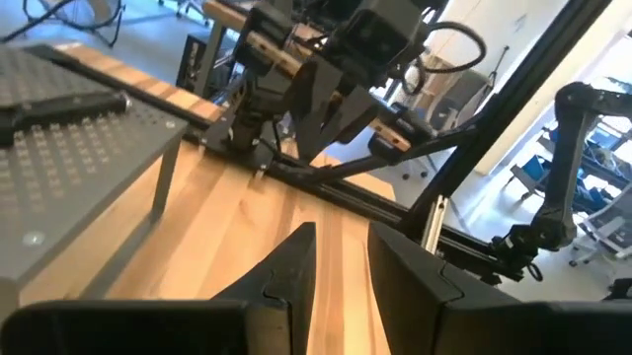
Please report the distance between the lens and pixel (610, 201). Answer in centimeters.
The depth is 342.0 cm.
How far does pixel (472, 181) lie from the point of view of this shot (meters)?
3.765 m from the camera.
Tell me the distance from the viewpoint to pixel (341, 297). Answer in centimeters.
Estimated at 42.7 cm.
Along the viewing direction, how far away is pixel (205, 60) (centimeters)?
Somewhere near 166.9 cm.
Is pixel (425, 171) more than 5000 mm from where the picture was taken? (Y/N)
N
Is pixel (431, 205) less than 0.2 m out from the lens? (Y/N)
N
